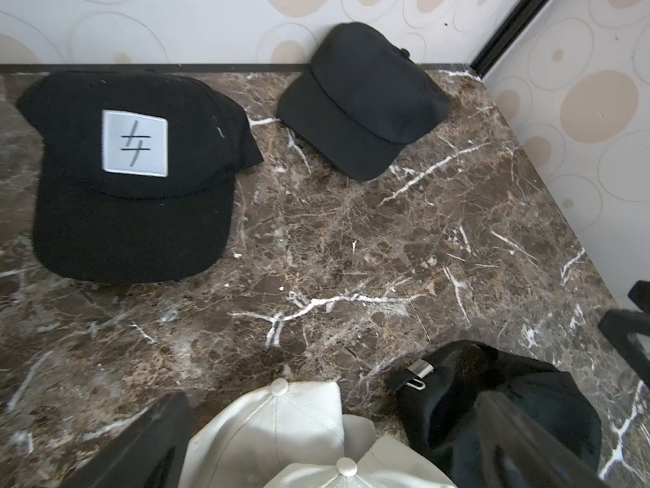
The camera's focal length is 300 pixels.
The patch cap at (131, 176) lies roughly 10.5 inches from the fingertips.
